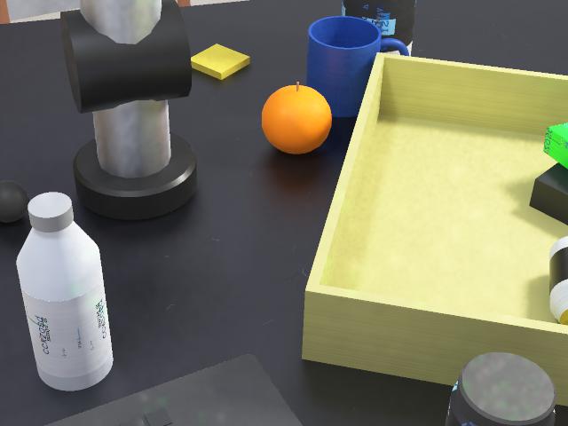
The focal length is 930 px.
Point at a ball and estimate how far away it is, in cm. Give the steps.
Pixel: (12, 201)
Edges: (14, 182), (14, 220)
Apparent span = 220 - 182 = 38 px
Real span ≈ 3.6 cm
Distance from the camera = focal length × real span / apparent span = 930 × 3.6 / 38 = 88.1 cm
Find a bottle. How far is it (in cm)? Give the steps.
Pixel: (64, 296)
Edges: (23, 296), (103, 285)
Apparent span = √((103 - 23)² + (296 - 285)²) = 81 px
Real span ≈ 5.8 cm
Distance from the camera = focal length × real span / apparent span = 930 × 5.8 / 81 = 66.6 cm
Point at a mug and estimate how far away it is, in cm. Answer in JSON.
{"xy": [344, 65], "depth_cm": 101.3}
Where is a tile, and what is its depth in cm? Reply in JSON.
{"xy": [219, 61], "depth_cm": 113.2}
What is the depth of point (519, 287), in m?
0.826
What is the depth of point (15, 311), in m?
0.790
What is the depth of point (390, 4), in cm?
105.9
